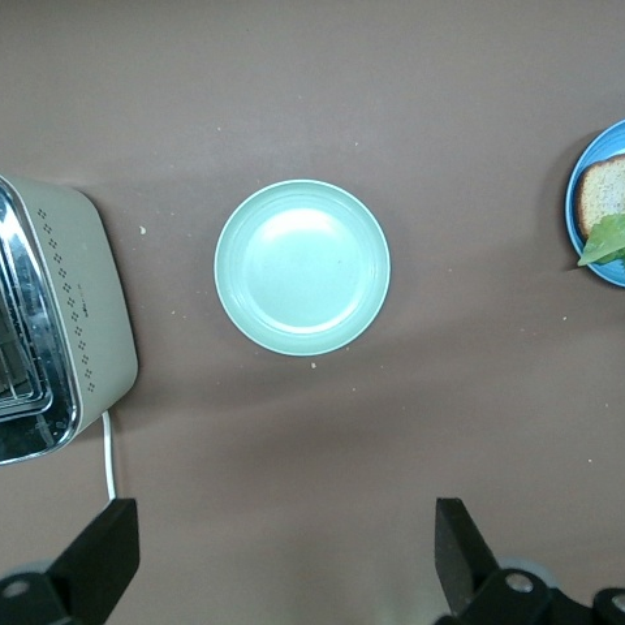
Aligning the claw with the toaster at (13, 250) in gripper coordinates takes 23.6 cm to the left and 9.5 cm up.
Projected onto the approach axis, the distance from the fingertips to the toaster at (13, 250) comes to 24.6 cm.
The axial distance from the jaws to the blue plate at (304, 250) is 43.1 cm.
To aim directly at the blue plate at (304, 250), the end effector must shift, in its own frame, up.
